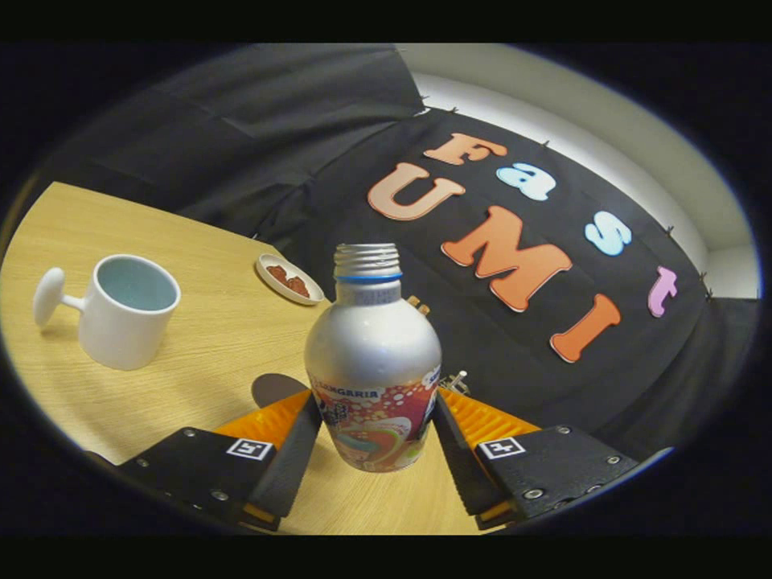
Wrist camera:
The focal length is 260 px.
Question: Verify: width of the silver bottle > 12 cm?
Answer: no

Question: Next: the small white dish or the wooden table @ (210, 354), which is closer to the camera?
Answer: wooden table

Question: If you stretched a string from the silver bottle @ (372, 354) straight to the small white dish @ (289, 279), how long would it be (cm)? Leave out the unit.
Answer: 55.5

